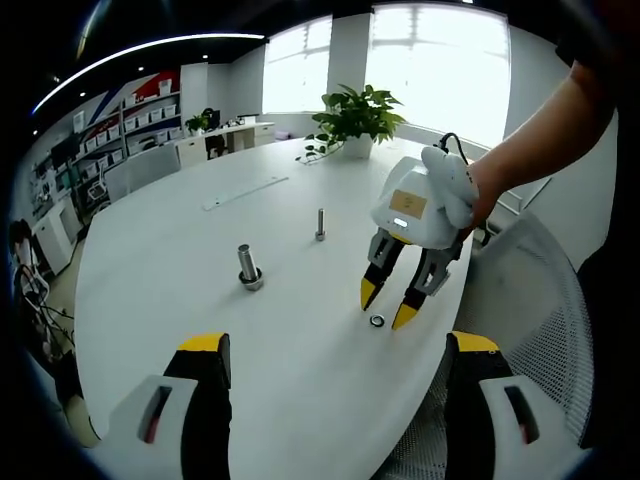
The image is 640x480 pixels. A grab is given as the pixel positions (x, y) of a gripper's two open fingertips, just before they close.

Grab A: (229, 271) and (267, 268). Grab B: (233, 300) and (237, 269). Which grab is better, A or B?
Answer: A

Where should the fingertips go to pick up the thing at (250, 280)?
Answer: [[234, 270], [261, 262]]

